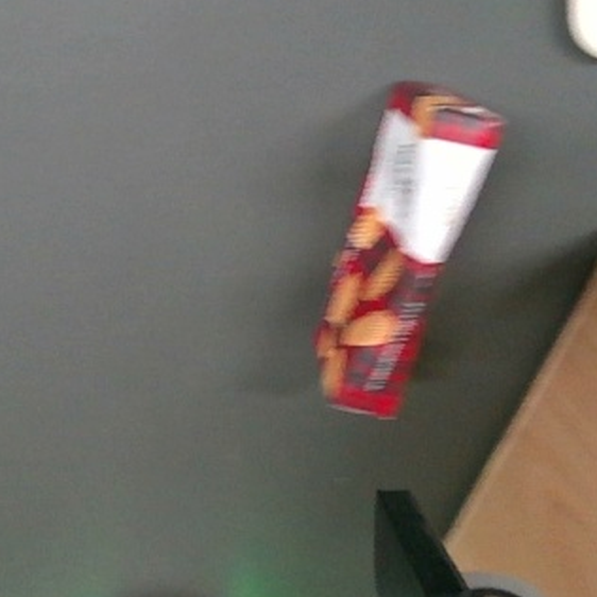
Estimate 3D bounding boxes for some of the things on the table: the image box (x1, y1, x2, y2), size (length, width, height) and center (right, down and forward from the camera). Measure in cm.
1. red snack box: [316, 83, 503, 418], [20.9, 5.3, 11.1], [6.4, -3.8, 50.9] cm

